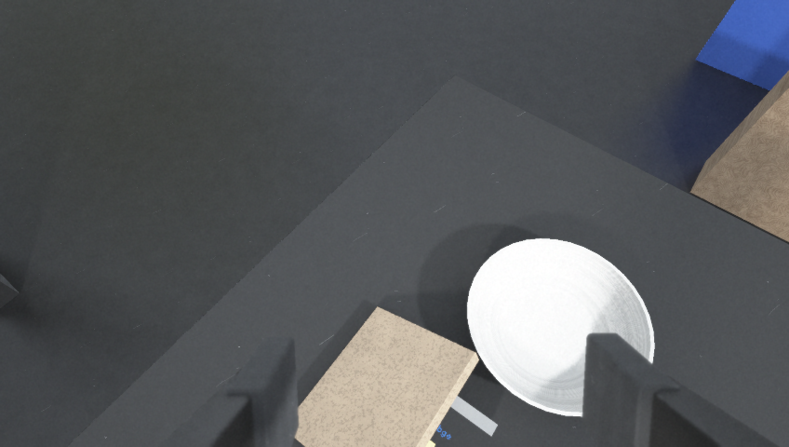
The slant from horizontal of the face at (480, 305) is 47°.
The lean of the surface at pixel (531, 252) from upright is 35°.
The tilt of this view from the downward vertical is 32°.
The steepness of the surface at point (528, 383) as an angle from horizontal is 34°.
